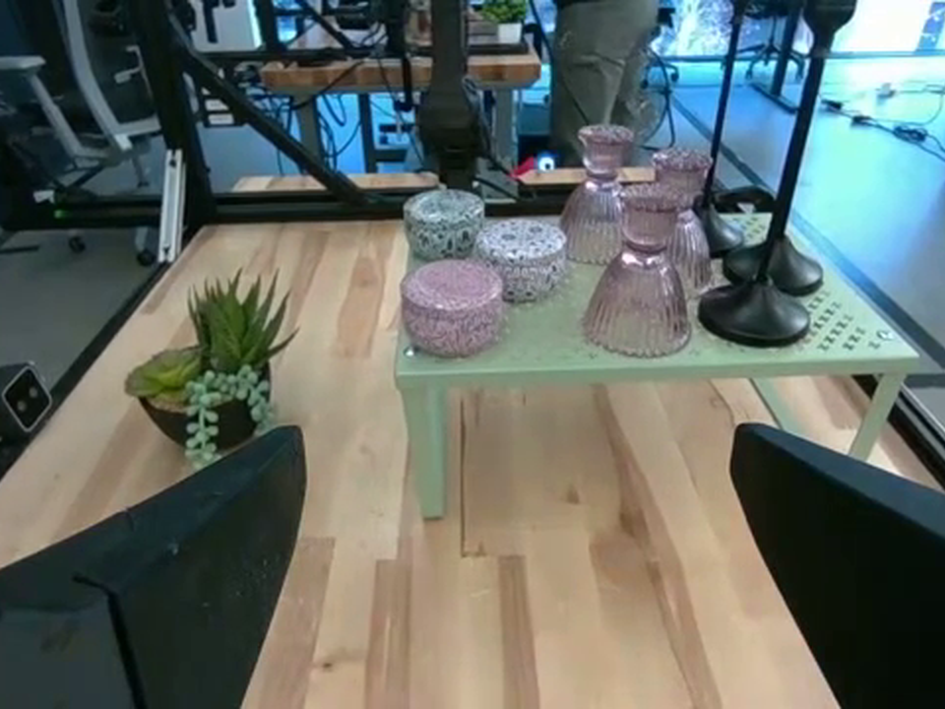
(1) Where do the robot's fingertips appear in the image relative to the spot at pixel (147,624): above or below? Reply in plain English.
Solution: The robot's fingertips appear above the spot at pixel (147,624) in the image.
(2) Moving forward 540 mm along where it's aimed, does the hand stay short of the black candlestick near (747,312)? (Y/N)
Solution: N.
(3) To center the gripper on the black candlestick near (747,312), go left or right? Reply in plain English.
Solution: With the gripper as reference, the black candlestick near (747,312) sits to the right.
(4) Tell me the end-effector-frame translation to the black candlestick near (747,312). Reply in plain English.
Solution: Using the gripper's own axes, the move from the fingertips to the black candlestick near (747,312) is 161 mm right, 61 mm down and 290 mm forward.
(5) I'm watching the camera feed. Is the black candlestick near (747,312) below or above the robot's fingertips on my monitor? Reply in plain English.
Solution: The black candlestick near (747,312) appears above the robot's fingertips in the image.
